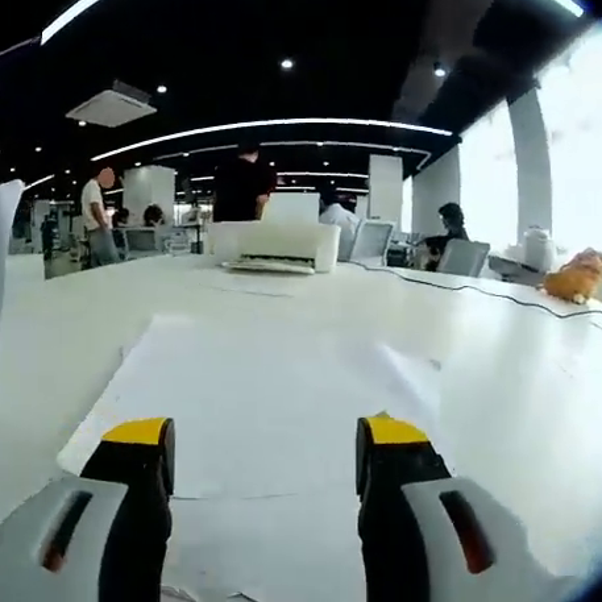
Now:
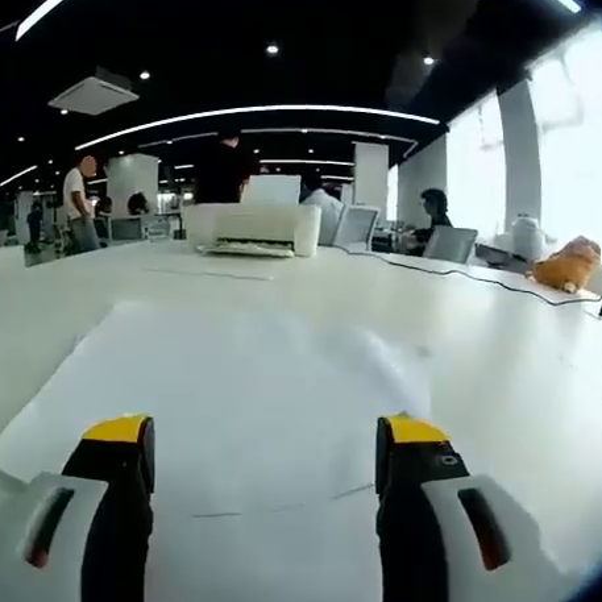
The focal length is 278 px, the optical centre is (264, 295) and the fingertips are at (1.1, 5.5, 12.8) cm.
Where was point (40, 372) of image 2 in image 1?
[85, 384]
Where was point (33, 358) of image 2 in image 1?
[75, 371]
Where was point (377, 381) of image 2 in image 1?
[390, 391]
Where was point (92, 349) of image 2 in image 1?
[140, 362]
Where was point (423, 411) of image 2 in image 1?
[433, 420]
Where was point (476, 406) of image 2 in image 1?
[483, 415]
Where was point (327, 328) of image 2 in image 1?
[346, 342]
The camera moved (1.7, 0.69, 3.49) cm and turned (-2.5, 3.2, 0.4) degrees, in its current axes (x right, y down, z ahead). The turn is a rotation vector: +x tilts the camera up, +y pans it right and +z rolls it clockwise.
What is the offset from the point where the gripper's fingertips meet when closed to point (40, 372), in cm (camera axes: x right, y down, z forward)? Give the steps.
Match in image 1: (85, 384)
Lens distortion: too large to triangulate
Depth ≈ 17.4 cm
Right of the camera ≈ -19.2 cm
Down from the camera ≈ 6.6 cm
From the fingertips = (right, down, depth) - fingertips = (-19.2, 6.6, 17.4) - (1.1, 5.5, 12.8) = (-20.3, 1.1, 4.6) cm
Would closing now pinch that exact spot? no
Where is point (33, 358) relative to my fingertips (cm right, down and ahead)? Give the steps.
Match in image 1: (75, 371)
Lens distortion: too large to triangulate
Depth ≈ 19.1 cm
Right of the camera ≈ -21.9 cm
Down from the camera ≈ 6.1 cm
From the fingertips = (right, down, depth) - fingertips = (-21.9, 6.1, 19.1) - (1.1, 5.5, 12.8) = (-23.0, 0.6, 6.3) cm
Would closing now pinch that exact spot? no
